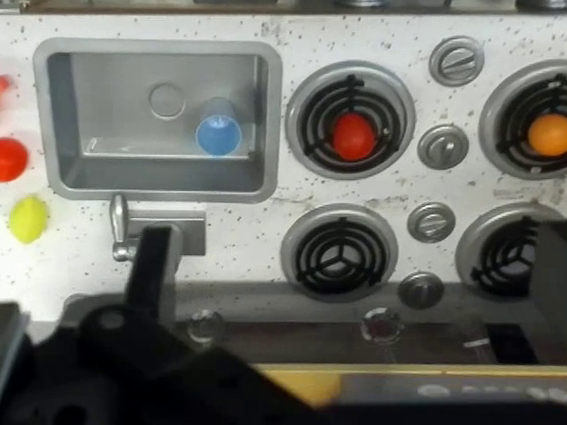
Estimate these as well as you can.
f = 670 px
I'm checking: the burner at (321, 111) further than 980 millimetres from the camera?
no
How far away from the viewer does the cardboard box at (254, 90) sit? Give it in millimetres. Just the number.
not found
Where in the image do you see a red ball, and how far from the camera (in millimetres)?
(353, 137), 669 millimetres
